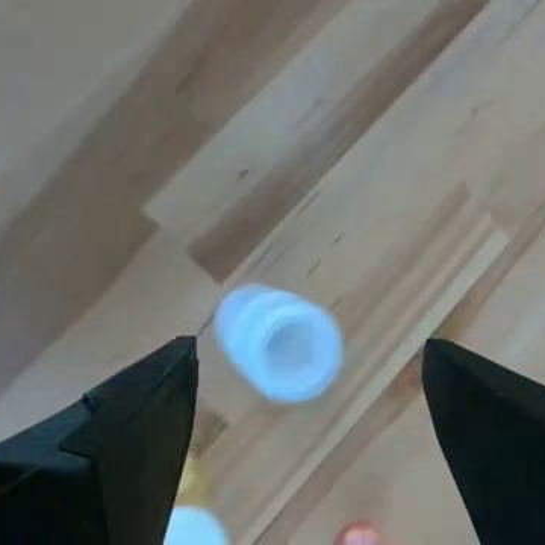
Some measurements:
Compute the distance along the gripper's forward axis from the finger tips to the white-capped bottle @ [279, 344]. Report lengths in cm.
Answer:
Still 3.3 centimeters.
